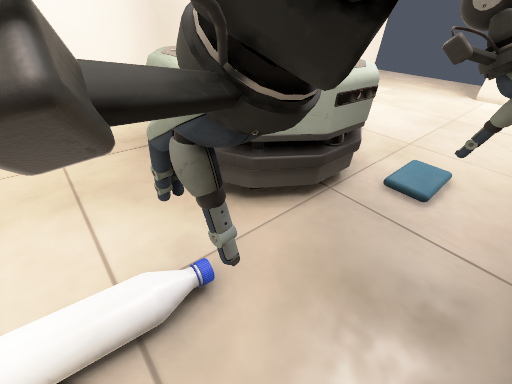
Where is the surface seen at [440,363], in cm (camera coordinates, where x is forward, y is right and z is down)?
(27.4, 20.6, 19.2)

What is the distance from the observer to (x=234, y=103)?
0.290 feet

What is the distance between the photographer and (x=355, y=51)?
0.261 ft

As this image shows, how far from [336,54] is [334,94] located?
0.36m

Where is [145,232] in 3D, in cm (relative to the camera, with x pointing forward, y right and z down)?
(41.7, -18.8, 6.9)

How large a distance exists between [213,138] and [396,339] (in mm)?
326

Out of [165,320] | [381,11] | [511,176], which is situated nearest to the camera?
[381,11]

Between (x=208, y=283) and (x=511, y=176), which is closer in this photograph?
(x=208, y=283)

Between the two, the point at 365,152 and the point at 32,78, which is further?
the point at 365,152

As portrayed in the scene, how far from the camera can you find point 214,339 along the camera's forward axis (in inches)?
11.12

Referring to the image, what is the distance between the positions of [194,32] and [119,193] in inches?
19.54

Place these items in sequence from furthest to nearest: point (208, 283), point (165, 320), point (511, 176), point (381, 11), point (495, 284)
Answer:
point (511, 176), point (495, 284), point (208, 283), point (165, 320), point (381, 11)

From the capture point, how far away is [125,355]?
265 millimetres

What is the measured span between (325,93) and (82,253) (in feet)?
1.49

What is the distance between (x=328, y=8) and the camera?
73 mm

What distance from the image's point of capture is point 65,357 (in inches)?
8.72

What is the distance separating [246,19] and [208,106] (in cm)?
2.8

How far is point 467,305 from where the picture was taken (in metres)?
0.34

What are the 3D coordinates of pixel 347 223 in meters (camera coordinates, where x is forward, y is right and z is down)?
(0.464, 0.173, 0.060)

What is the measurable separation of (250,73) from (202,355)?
0.29 metres

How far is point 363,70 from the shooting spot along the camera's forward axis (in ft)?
1.46

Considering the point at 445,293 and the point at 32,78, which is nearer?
the point at 32,78

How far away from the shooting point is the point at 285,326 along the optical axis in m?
0.30
